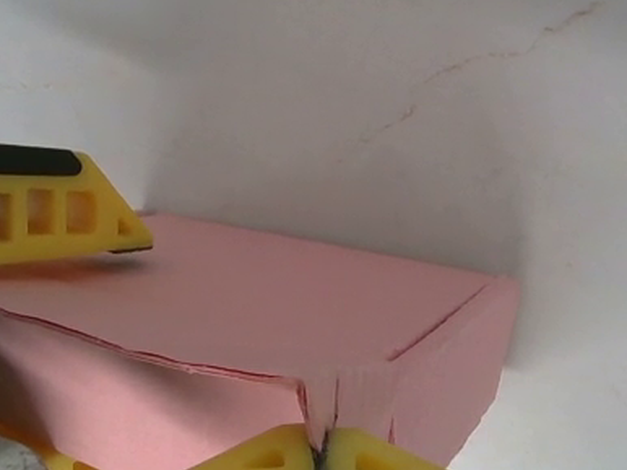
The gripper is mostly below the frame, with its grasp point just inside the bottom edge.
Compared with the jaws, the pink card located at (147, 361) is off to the left.
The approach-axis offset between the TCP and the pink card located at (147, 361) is 0.022 m.
